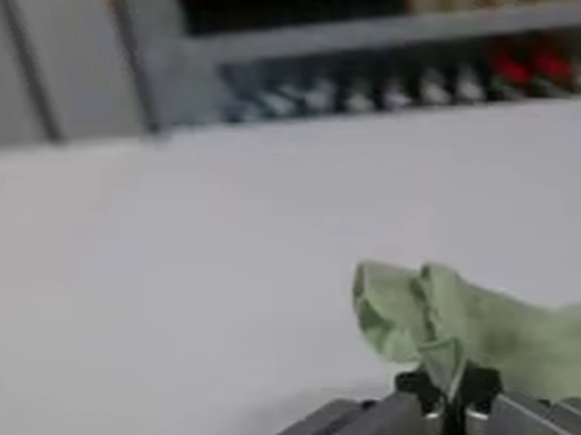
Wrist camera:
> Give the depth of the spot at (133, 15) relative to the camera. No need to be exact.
I'd say 53 inches.
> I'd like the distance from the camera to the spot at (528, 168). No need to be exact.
The depth is 18 inches.
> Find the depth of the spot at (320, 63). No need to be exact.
Around 60 inches.
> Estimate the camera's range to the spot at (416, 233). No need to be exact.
It's roughly 16 inches from the lens.
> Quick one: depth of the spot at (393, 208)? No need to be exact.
Depth: 17 inches.
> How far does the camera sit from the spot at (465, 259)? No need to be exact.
15 inches or so.
